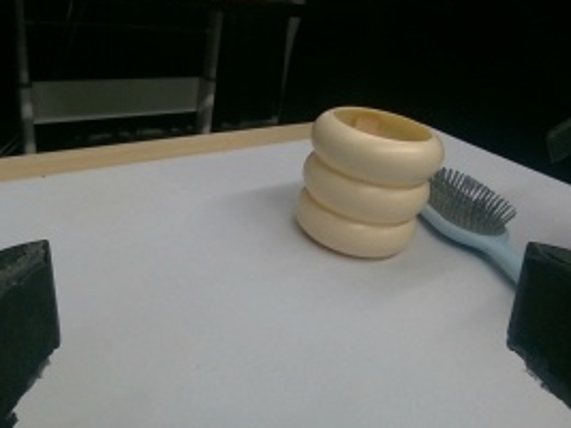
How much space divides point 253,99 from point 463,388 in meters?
2.354

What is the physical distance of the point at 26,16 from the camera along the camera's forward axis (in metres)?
1.402

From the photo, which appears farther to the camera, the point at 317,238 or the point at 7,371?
the point at 317,238

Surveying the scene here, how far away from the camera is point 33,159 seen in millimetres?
450

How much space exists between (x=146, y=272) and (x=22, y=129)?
145.1 centimetres

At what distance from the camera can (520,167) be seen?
0.681 meters

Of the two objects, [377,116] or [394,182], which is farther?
[377,116]

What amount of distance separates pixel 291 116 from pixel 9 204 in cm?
151.8

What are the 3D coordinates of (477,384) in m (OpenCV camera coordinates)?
(0.113, 0.101, 0.282)

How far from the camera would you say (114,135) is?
1941 mm

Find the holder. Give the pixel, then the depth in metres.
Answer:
(371, 182), 0.345 metres

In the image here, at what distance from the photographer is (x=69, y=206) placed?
359 millimetres

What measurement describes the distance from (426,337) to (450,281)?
0.267ft

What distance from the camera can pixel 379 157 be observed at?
1.099 feet

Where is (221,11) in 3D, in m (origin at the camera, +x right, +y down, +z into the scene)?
(-0.173, -0.539, 1.234)

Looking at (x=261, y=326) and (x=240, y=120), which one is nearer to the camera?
(x=261, y=326)

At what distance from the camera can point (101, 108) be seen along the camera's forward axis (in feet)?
5.476

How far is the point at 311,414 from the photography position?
23.6cm
